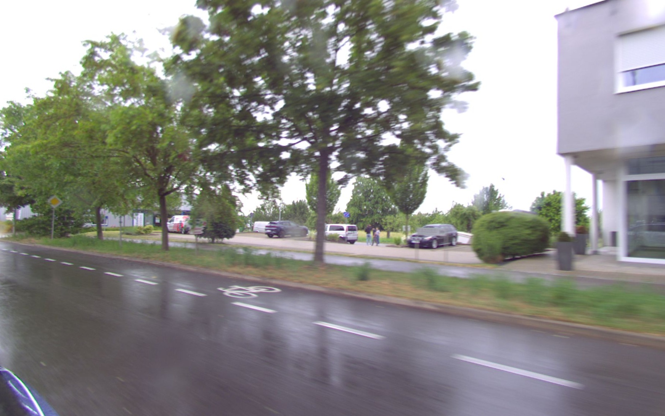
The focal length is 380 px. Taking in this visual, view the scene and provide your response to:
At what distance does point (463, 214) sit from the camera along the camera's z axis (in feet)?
119

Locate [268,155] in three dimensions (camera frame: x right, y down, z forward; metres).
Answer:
(-1.68, -1.33, 9.95)

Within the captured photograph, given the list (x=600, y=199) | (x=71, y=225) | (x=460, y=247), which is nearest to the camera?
(x=600, y=199)

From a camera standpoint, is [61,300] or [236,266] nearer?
[236,266]

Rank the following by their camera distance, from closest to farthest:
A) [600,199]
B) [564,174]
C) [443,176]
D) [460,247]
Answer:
[443,176]
[564,174]
[600,199]
[460,247]

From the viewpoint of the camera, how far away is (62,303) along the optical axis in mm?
21813

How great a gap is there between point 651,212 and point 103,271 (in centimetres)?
1530

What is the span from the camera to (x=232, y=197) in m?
13.3

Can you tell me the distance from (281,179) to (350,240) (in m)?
25.6

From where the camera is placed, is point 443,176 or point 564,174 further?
point 564,174

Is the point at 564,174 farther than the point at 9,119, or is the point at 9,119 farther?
the point at 9,119

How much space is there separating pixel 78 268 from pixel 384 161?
32.4ft

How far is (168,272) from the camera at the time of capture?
1043 centimetres

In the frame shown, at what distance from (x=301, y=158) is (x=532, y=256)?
919 centimetres

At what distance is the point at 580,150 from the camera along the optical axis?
1039 centimetres

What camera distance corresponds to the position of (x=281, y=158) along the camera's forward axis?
34.5ft

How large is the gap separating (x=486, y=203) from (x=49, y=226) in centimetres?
4935

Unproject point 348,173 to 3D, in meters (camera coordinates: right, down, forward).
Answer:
(0.48, -1.03, 11.66)

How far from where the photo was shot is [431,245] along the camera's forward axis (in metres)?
23.7

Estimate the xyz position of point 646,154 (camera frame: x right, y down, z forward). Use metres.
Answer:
(8.49, -1.40, 10.23)

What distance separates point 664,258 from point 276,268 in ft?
33.2

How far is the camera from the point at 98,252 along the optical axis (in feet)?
51.6

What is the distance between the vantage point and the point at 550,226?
13363 millimetres
